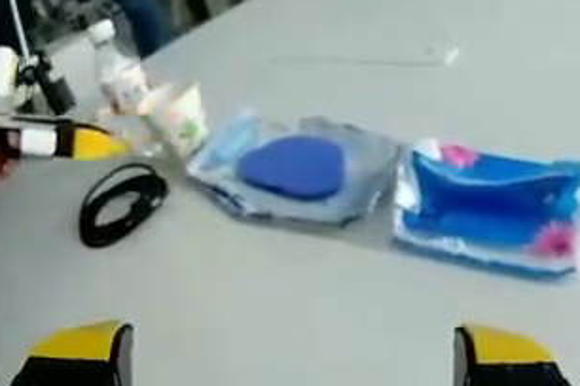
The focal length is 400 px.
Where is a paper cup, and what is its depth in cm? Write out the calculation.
Location: (171, 108)
Endpoints: (151, 134), (202, 108)
Apparent size = sqrt((202 - 151)**2 + (134 - 108)**2) = 57 px
Actual size ~ 6.0 cm
Distance = focal length * actual size / apparent size = 400 * 6.0 / 57 = 42.1 cm
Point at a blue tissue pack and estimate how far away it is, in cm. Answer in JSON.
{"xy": [499, 212], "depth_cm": 24.6}
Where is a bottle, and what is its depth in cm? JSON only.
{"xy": [120, 74], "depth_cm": 43.1}
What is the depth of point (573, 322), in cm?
17.0
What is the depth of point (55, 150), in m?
0.308
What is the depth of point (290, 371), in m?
0.210
